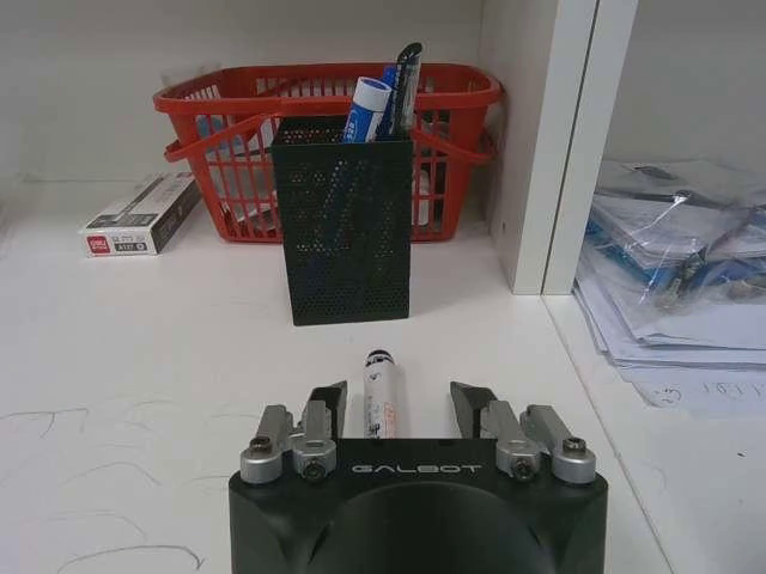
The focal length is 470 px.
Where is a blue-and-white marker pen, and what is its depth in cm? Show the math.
Location: (371, 95)
Opposite edges: (359, 142), (376, 79)
Size in pixels = √((376 − 359)² + (142 − 79)²) = 65 px
Actual size ≈ 3.0 cm
Depth = focal length × actual size ÷ size in pixels = 470 × 3.0 ÷ 65 = 21.7 cm
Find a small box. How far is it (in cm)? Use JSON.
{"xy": [137, 226], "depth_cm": 36.5}
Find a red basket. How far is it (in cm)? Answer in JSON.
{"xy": [224, 113], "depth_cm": 30.8}
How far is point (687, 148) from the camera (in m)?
0.490
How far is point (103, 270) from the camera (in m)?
0.353
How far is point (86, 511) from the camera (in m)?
0.184
